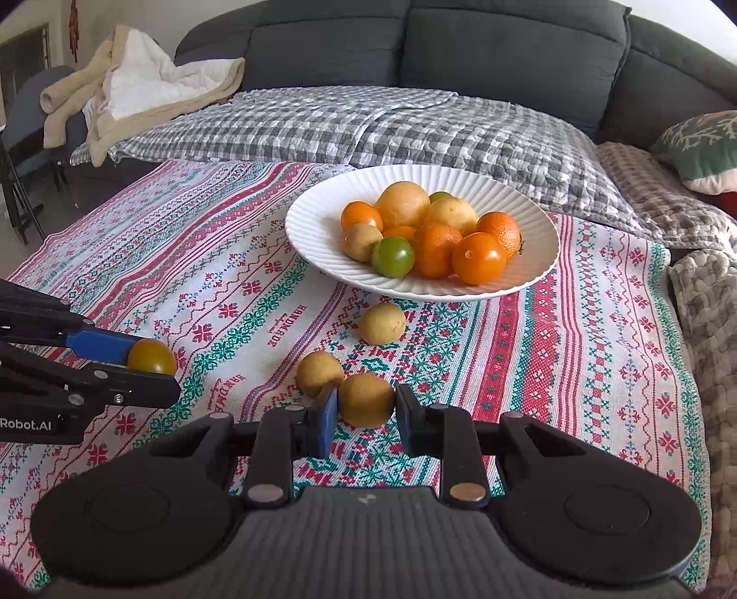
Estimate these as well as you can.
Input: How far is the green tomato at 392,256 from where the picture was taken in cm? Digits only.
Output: 20.8
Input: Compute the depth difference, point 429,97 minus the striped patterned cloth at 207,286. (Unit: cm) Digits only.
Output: 39.4
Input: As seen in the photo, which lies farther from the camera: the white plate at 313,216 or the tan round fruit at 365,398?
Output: white plate
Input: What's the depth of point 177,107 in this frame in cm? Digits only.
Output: 83.1
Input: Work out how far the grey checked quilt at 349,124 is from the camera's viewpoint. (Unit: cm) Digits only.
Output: 41.3
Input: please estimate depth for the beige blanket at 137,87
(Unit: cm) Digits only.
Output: 80.8
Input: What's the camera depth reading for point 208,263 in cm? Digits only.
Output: 26.3
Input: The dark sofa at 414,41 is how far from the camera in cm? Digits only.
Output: 71.0
